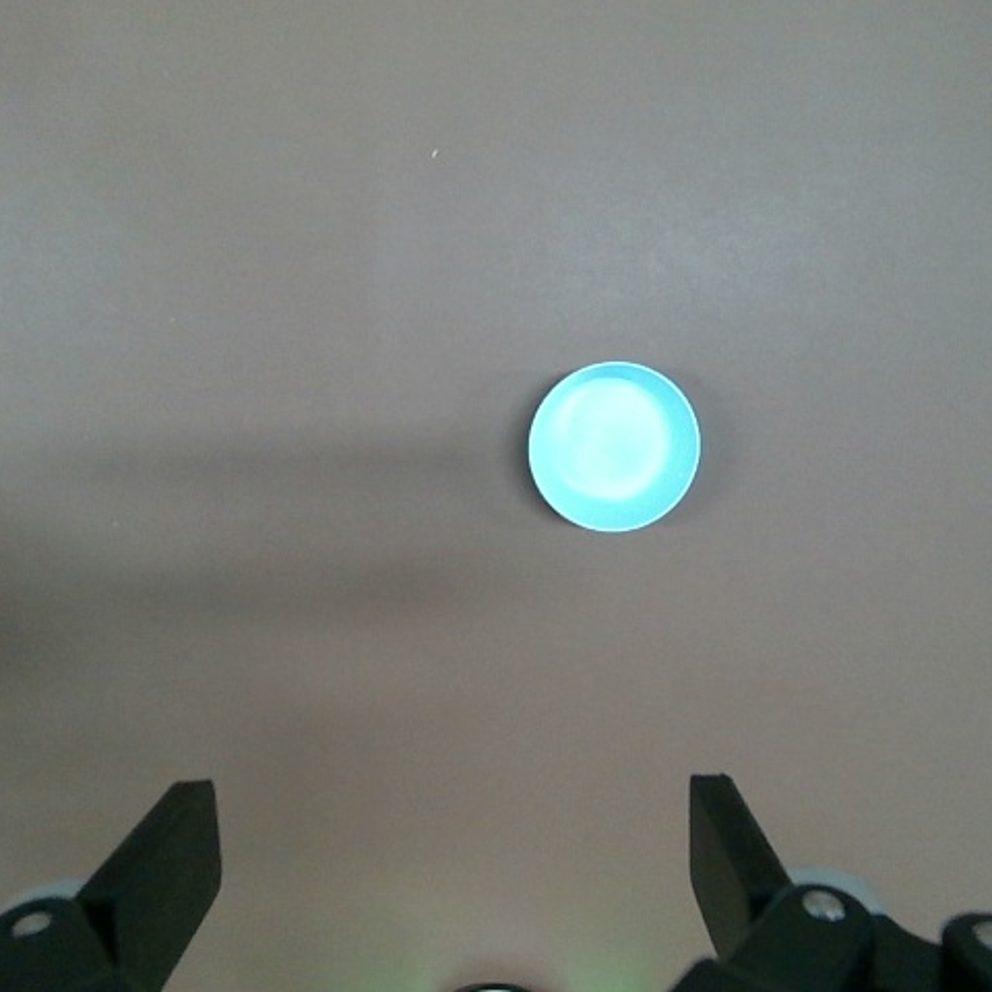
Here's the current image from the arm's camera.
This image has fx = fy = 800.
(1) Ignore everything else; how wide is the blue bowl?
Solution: 0.124 m.
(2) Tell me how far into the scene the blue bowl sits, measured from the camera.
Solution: 0.597 m.
